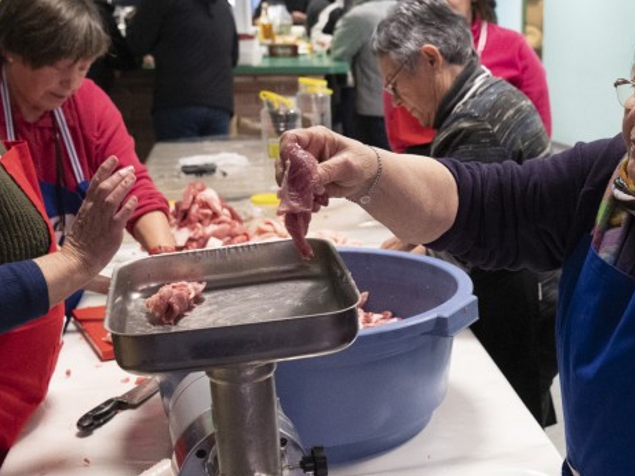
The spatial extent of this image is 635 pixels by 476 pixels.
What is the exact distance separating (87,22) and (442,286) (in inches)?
35.9

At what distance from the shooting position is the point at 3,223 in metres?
1.54

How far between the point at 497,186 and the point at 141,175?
132 cm

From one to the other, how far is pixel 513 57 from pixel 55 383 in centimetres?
229

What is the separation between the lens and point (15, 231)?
1.56 meters

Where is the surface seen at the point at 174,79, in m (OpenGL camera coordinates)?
(-0.70, 0.80, -5.19)

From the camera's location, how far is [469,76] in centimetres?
220

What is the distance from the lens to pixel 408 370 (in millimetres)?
1407

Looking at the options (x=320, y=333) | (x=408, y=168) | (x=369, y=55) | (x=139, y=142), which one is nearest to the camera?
(x=320, y=333)

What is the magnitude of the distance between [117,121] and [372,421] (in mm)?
1280

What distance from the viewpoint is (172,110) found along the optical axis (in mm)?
5217

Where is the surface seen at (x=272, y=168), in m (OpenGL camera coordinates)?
(-0.16, 0.26, -3.80)

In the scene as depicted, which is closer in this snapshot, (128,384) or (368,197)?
(368,197)

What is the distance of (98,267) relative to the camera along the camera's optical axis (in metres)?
1.54

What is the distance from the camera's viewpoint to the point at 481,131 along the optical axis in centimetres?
211

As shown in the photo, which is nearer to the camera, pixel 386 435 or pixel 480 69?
pixel 386 435

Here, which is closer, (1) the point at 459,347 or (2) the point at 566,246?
(2) the point at 566,246

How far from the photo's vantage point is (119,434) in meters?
1.58

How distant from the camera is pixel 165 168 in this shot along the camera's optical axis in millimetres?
3846

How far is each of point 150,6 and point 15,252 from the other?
12.8ft

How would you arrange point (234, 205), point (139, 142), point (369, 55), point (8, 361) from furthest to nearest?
point (139, 142) > point (369, 55) > point (234, 205) > point (8, 361)

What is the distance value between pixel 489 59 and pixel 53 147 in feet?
5.75

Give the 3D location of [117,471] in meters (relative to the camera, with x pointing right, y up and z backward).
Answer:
(-0.28, -0.34, -1.47)
